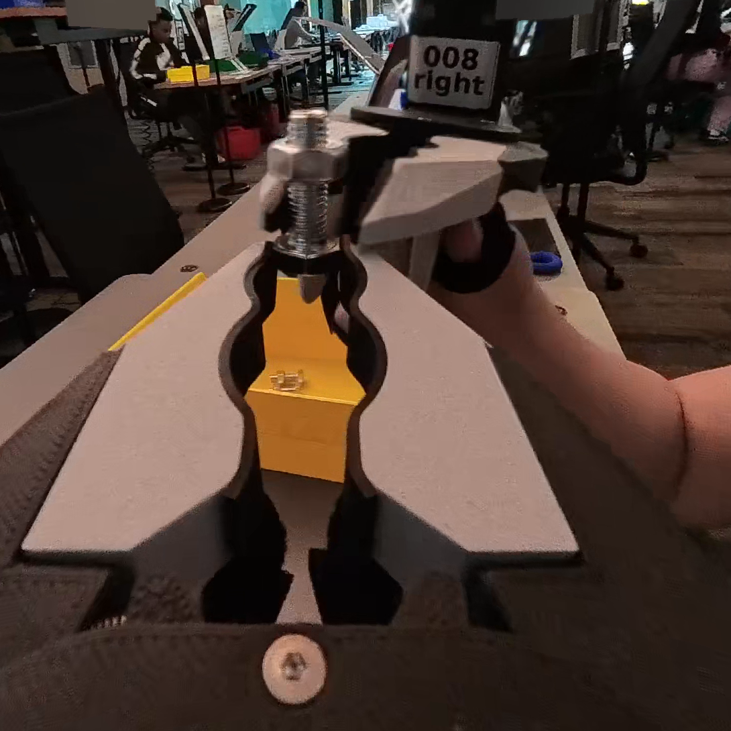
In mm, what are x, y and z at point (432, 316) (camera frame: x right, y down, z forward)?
(12, -10, 104)

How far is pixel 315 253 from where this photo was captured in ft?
0.41

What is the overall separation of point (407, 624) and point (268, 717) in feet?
0.06

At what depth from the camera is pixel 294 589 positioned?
0.41 metres

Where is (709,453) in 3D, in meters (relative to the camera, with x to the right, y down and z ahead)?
(0.235, 0.055, 0.416)

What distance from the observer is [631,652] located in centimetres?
6.2

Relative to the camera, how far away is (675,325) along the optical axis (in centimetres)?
206.0

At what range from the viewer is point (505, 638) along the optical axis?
5.8cm

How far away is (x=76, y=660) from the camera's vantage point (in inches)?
2.08

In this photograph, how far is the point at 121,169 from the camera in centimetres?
114.7

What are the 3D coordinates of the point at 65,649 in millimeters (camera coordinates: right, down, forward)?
(-29, 27, 53)

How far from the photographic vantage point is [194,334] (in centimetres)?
9.6

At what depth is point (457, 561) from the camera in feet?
0.23
